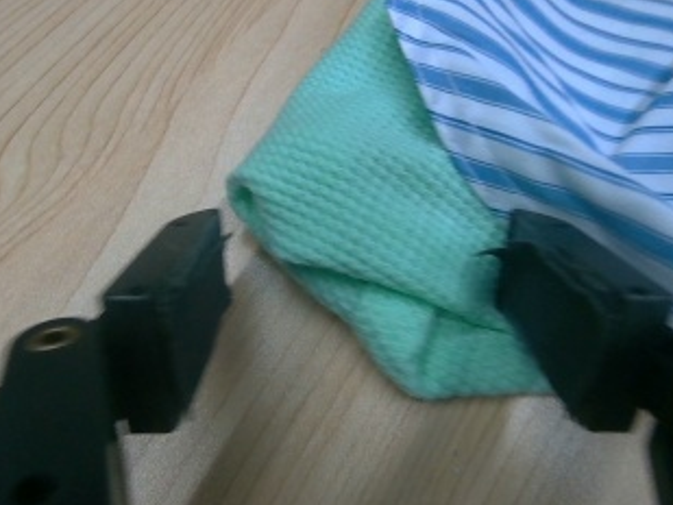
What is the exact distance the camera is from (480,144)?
0.317 feet

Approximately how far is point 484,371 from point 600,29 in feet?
0.315

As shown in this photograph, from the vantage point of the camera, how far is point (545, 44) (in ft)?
0.403

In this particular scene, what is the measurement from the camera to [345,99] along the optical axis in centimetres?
10.6

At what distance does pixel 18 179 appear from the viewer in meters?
0.119

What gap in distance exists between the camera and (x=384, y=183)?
0.093 meters

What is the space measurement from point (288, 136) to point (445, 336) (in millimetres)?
52

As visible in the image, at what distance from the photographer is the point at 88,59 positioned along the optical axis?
0.137 meters

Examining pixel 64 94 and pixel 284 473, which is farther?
pixel 64 94

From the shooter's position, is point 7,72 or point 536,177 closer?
point 536,177

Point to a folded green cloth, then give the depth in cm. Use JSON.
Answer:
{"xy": [360, 220], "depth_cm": 9.1}

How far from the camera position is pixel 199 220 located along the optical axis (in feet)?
0.289

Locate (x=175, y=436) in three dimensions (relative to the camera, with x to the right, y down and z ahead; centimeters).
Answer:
(-3.2, 3.6, 9.3)

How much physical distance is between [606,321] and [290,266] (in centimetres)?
6.0

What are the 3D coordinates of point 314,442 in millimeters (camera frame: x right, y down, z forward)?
(-4, 38, 93)

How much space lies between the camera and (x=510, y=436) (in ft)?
0.311

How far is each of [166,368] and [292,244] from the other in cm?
3.5
